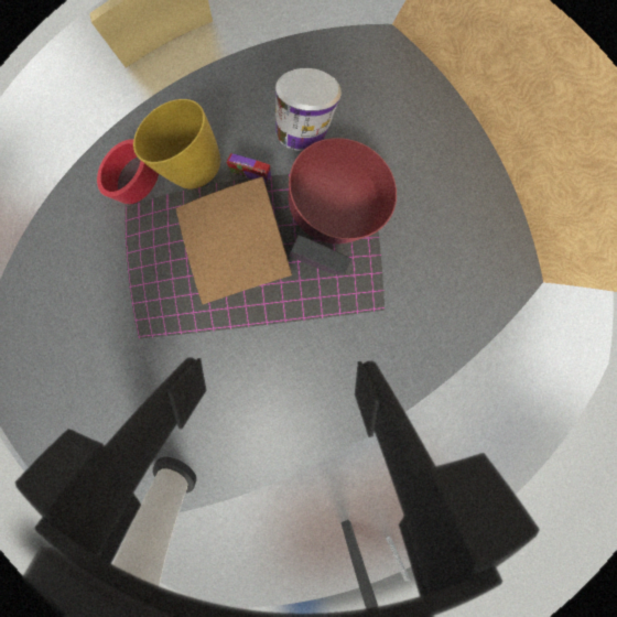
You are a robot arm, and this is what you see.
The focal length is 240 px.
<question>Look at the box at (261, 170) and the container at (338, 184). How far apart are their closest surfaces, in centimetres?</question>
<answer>2.9</answer>
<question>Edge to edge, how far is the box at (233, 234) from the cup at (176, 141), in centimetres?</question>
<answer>3.5</answer>
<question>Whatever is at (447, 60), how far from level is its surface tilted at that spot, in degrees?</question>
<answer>90</answer>
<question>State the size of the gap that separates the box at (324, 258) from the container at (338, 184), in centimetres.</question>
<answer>1.6</answer>
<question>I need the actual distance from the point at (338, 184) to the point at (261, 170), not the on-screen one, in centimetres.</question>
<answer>11.2</answer>
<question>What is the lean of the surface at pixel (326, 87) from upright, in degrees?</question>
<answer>90</answer>
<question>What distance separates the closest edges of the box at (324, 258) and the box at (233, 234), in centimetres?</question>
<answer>0.5</answer>
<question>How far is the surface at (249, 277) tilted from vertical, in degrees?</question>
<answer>90</answer>
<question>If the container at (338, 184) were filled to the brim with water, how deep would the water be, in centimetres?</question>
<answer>5.5</answer>
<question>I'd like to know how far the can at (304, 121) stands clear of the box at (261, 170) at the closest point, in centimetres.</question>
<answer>5.1</answer>
